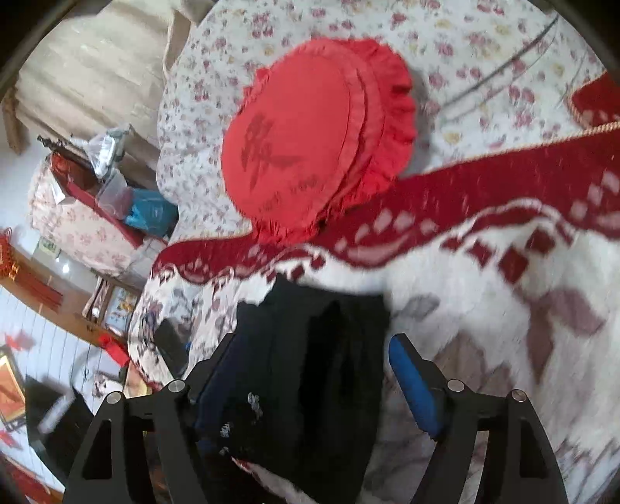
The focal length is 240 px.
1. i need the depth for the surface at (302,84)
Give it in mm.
254
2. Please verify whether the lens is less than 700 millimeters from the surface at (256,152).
yes
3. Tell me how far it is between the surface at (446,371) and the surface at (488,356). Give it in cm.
3.1
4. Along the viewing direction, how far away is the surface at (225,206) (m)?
0.613
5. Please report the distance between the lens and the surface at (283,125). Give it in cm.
29.7
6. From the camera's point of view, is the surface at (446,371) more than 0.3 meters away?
no
